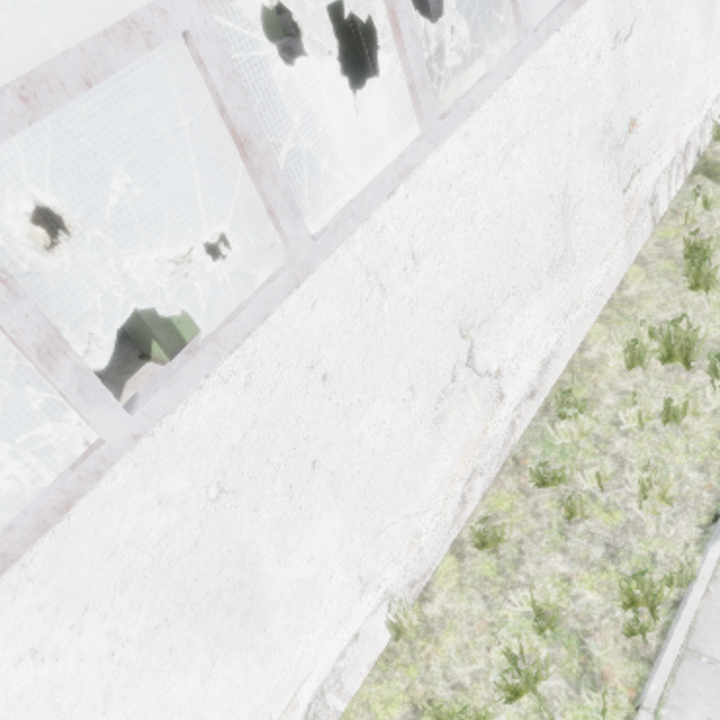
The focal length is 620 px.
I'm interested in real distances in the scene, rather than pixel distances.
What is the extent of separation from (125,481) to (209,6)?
1.99 metres

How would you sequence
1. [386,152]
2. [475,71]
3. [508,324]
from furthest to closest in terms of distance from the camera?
[475,71] → [508,324] → [386,152]

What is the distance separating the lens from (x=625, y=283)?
6.74 meters

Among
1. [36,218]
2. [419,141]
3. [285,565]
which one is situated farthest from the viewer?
[36,218]

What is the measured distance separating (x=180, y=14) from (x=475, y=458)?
141 inches

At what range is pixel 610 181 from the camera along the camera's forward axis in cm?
611

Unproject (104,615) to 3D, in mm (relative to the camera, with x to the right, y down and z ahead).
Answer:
(-1136, 1145, 2655)

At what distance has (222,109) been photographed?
2890 millimetres

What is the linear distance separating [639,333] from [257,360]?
402 cm

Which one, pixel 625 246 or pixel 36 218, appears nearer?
pixel 625 246

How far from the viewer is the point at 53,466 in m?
7.73

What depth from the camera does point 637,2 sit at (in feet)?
19.3

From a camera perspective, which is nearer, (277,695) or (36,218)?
(277,695)

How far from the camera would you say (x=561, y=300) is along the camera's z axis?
226 inches

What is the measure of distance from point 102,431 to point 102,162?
757 cm

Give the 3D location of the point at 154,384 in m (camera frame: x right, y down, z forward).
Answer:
(-0.92, 0.13, 2.83)

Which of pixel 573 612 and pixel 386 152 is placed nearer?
pixel 573 612

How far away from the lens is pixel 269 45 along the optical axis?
12.3m

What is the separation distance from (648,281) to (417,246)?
375 centimetres

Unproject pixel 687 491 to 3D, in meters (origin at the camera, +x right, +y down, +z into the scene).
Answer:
(2.48, 1.01, 4.57)

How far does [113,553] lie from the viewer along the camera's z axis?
8.72 ft

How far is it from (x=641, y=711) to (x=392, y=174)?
11.4 feet

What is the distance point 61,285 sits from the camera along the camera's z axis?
8892 millimetres
